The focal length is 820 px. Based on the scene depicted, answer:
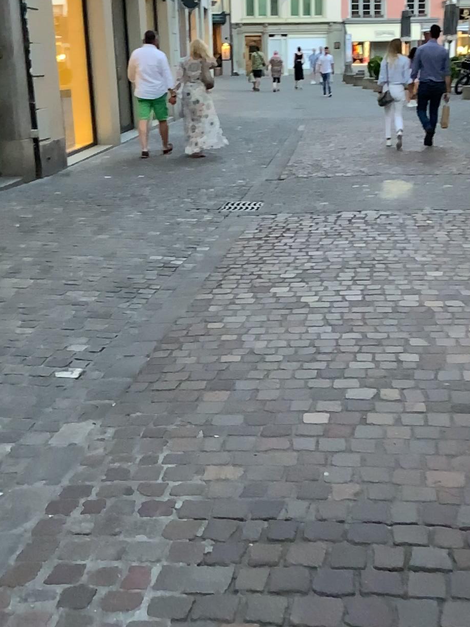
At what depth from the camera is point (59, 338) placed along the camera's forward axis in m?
4.07

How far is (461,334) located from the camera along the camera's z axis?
3821mm

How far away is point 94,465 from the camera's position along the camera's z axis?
9.23 ft

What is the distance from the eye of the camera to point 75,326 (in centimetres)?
422

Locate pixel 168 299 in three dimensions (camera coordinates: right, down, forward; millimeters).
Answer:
(-370, -77, 4603)

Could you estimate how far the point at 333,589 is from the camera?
2084 mm

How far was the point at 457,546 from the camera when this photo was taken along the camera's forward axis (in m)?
2.21

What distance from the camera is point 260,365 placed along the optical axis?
3.61 meters

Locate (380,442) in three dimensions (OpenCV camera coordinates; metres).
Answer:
(0.50, 0.44, 2.82)

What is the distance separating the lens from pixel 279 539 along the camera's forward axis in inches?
90.8

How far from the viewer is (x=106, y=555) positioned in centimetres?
231

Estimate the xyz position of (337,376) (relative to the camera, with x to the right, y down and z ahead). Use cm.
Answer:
(43, 26, 342)
